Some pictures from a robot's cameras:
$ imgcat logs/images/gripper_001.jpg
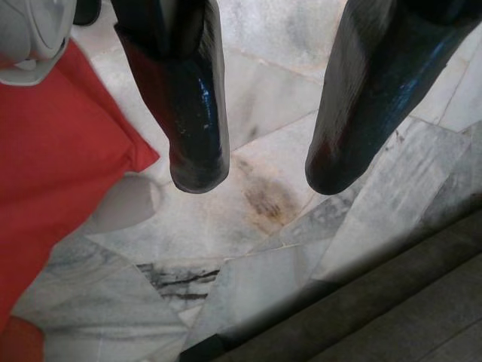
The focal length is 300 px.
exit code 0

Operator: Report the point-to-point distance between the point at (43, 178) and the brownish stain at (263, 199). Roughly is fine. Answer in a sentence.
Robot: Taking depth into account, the point at (43, 178) and the brownish stain at (263, 199) are 47 centimeters apart.
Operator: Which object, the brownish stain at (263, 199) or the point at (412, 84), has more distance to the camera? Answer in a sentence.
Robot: Between the brownish stain at (263, 199) and the point at (412, 84), the greater distance from the camera belongs to the brownish stain at (263, 199).
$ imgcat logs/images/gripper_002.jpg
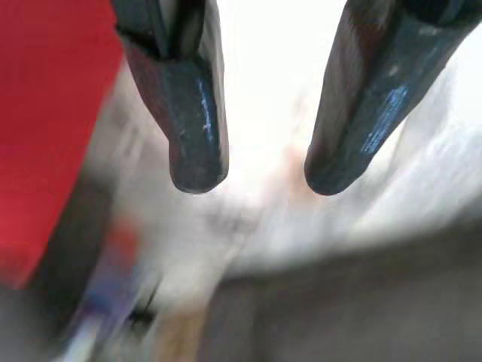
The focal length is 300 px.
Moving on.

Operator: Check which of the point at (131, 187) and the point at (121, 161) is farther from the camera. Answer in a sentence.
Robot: Between the point at (131, 187) and the point at (121, 161), the more distant from the lens is the point at (131, 187).
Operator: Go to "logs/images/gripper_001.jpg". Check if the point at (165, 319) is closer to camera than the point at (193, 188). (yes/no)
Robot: No
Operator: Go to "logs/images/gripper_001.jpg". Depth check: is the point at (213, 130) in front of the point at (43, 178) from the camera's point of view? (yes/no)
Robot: Yes
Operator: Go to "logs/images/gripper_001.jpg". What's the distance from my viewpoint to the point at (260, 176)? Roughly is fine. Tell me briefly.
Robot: The point at (260, 176) sits 70 centimeters from the camera.
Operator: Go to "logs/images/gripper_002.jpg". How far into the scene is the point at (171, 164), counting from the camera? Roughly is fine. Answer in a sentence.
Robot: The distance between the lens and the point at (171, 164) is 8 centimeters.
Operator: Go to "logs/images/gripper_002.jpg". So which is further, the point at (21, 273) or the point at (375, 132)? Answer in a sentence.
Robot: Measured from the camera, the farther of the point at (21, 273) and the point at (375, 132) is the point at (21, 273).
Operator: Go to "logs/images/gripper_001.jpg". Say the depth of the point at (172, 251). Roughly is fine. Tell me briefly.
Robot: The point at (172, 251) sits 70 centimeters from the camera.
